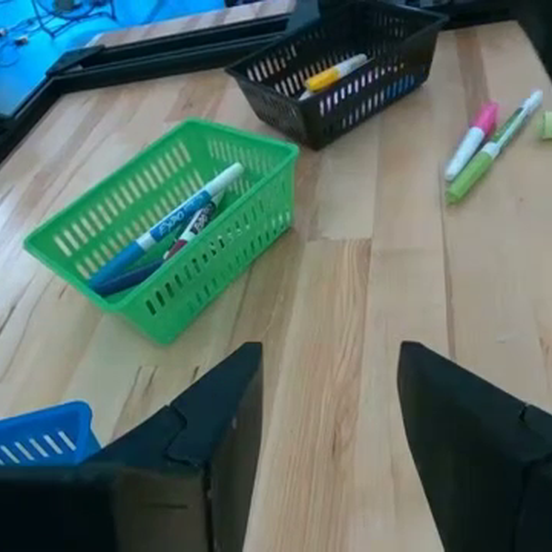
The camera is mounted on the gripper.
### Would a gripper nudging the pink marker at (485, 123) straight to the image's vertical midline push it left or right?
left

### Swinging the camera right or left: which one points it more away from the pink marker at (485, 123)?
left

